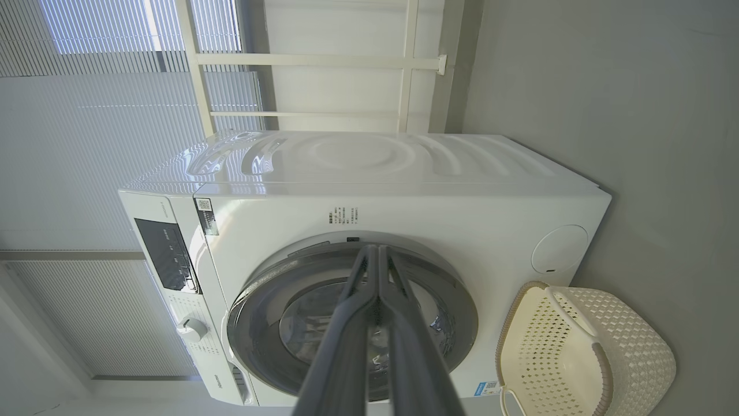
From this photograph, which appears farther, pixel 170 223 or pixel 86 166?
pixel 86 166

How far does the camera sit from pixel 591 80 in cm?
52.0

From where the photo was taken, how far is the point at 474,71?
105.9 cm

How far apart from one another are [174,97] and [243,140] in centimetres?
82.3

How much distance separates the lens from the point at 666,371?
0.343 m

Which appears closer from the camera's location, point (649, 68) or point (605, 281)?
point (649, 68)

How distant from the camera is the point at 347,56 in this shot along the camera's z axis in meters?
1.013

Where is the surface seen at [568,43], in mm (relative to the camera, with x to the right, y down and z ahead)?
(419, -344, 579)

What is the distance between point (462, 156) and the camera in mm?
578

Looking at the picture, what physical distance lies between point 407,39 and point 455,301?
0.947 meters

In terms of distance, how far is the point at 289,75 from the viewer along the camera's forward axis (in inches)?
42.77

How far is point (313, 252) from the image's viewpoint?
0.429 metres

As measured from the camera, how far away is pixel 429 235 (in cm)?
46.2

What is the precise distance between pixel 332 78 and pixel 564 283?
996mm

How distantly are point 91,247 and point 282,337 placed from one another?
166.0 centimetres

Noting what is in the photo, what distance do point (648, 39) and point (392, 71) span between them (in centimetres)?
80.7

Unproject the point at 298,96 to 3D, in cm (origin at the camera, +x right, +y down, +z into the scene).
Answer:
(-28.3, -43.7, 112.1)

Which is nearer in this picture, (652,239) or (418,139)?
(652,239)

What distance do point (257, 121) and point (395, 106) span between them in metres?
0.573

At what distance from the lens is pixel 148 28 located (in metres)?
1.064

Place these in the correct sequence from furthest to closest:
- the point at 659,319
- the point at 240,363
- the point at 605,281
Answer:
the point at 240,363 → the point at 605,281 → the point at 659,319

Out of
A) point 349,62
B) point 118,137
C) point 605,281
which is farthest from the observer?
point 118,137

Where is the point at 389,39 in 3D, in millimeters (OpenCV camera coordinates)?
(76, -638, 1073)
